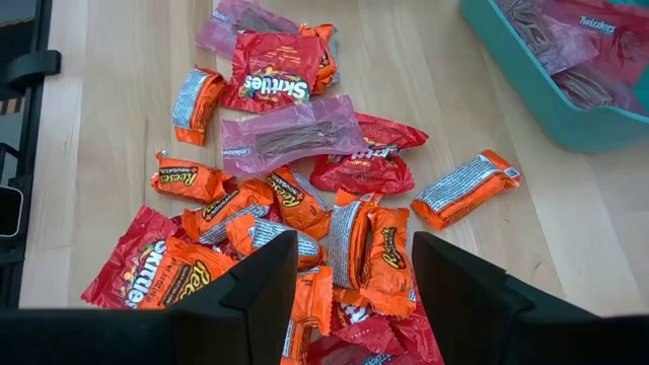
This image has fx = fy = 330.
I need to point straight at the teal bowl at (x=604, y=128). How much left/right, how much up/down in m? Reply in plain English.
Aiming the tool tip at the teal bowl at (x=604, y=128) without moving forward requires 0.157 m to the right and 0.020 m up.
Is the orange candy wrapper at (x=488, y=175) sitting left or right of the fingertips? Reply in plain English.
To reach the orange candy wrapper at (x=488, y=175), the hand has to go right.
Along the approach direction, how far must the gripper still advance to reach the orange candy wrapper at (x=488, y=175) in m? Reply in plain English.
For the fingertips to be even with the orange candy wrapper at (x=488, y=175), the arm must advance 0.120 m.
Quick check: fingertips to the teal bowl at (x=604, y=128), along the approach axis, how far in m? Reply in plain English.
The remaining forward travel before the fingers are even with the teal bowl at (x=604, y=128) is 0.098 m.
